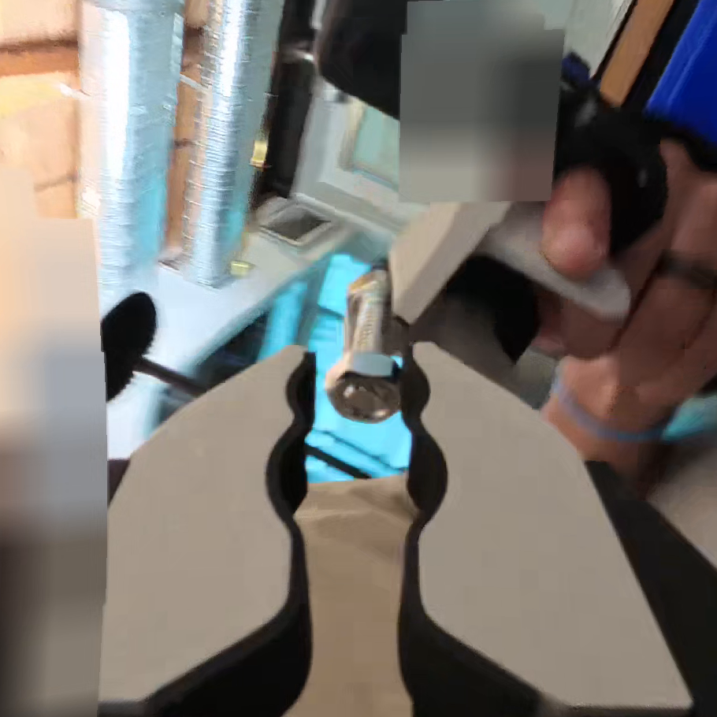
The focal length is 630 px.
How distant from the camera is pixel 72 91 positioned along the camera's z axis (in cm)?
301.4

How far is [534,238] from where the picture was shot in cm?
16.7

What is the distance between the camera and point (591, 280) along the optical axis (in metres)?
0.17

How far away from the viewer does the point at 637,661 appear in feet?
0.21

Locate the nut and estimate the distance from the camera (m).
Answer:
(365, 385), 0.140 m

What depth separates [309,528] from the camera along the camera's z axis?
453 mm
